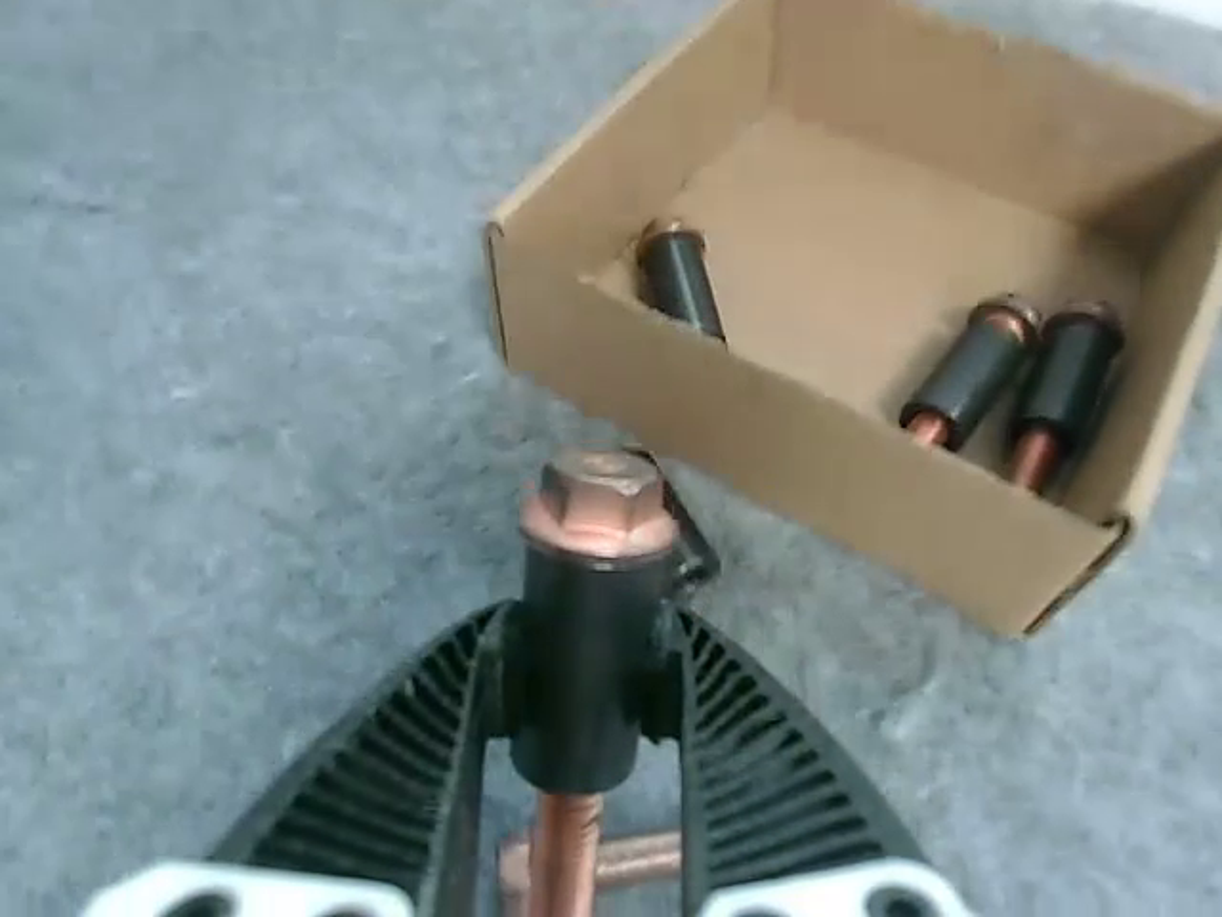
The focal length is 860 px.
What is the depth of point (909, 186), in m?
0.286
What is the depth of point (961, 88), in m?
0.266
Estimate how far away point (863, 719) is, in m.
0.187
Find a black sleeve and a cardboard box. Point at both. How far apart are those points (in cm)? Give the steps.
Black sleeve: pixel (575, 669), depth ≈ 11.0 cm
Cardboard box: pixel (802, 461), depth ≈ 19.3 cm
Offset across the image ≈ 5.3 cm
Depth offset = 19.3 - 11.0 = 8.3 cm
Total distance = sqrt(offset across the image^2 + depth offset^2) = sqrt(5.3^2 + 8.3^2) = 9.8 cm
